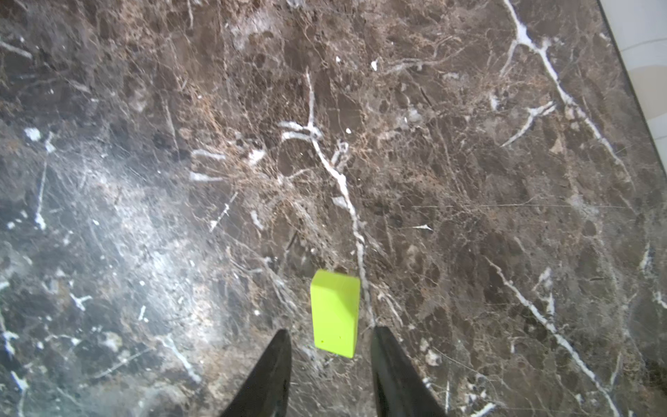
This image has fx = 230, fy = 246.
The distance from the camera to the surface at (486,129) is 0.22 m.
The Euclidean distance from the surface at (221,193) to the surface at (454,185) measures 0.20 m.
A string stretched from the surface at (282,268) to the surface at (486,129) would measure 0.22 m.
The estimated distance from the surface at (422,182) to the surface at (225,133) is 0.17 m.
